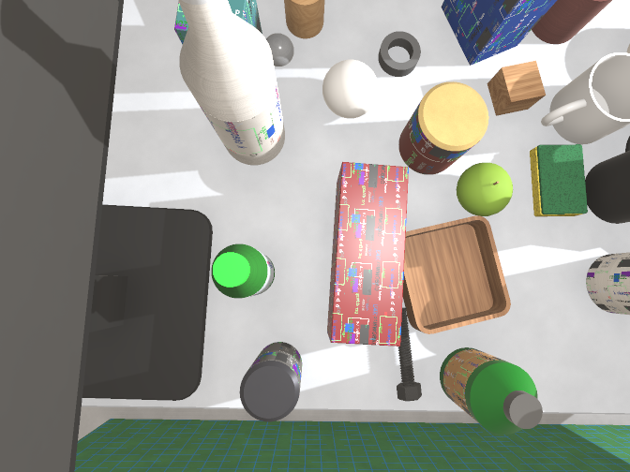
Kindly provide the distance between the block at (516, 88) and the can at (443, 127). A rough figure will do. Tell me briefly.
=> About 15 cm.
Which has the larger distance to the camera, the monitor at (37, 241) or the block at (516, 88)? Tell me briefly.
=> Farther: the block
Give me the depth of the box at (368, 255). A rough figure will do. Tell me briefly.
=> Depth: 45 cm.
Order the can at (443, 127) and the spot at (567, 51) by distance to the camera: which is closest? Answer in a sentence.
=> The can at (443, 127) is closer.
What is the distance between the camera and the spot at (539, 388)? A rough figure will do. Tell me briefly.
=> Somewhere near 53 cm.
I'd like the distance from the camera to the spot at (287, 7). A rough figure will do. Answer in a sentence.
=> That's 52 cm.
Check: the spot at (475, 356) nearer than 100 cm to camera? Yes or no?
=> Yes.
